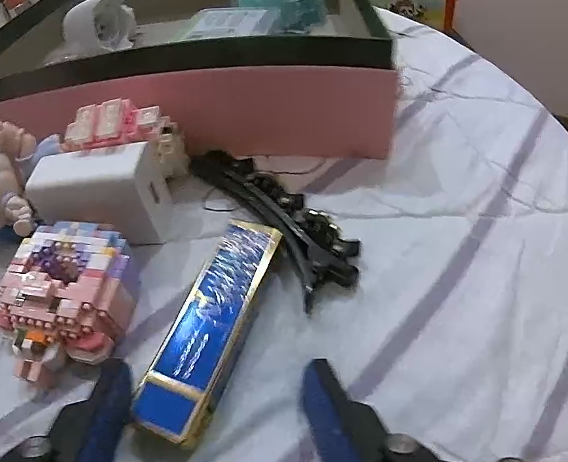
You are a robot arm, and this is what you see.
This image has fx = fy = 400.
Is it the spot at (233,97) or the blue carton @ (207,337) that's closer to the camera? Should be the blue carton @ (207,337).
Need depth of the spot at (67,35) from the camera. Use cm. About 25.6 cm.
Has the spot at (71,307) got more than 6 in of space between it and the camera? No
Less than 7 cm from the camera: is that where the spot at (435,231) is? No
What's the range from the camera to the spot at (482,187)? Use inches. About 6.7 in from the camera.
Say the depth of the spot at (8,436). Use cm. It's 9.6 cm away.
